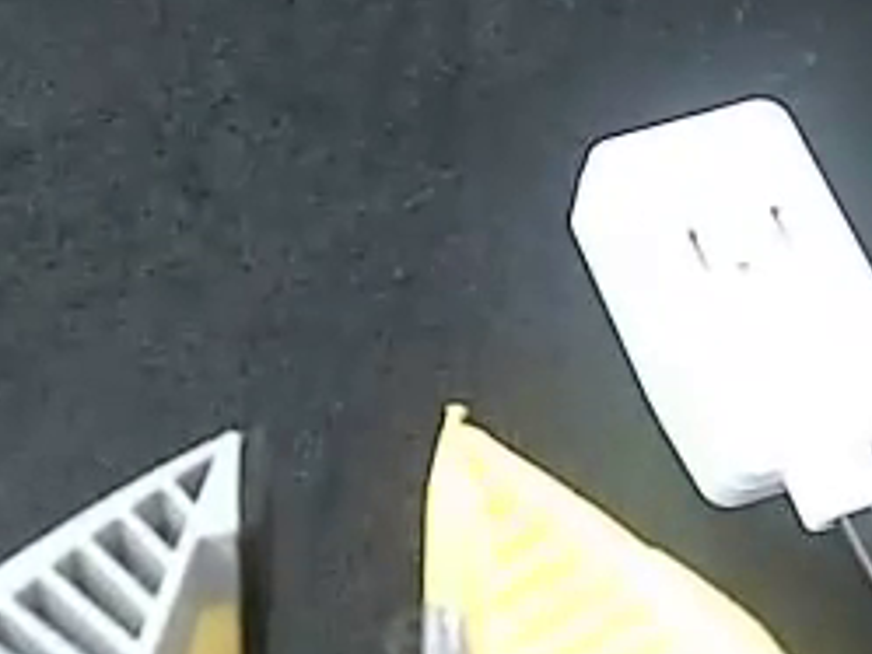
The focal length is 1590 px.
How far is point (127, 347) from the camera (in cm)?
22.0
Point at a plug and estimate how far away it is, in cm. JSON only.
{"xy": [740, 288], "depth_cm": 20.3}
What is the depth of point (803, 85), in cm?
24.1
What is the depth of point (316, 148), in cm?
23.5
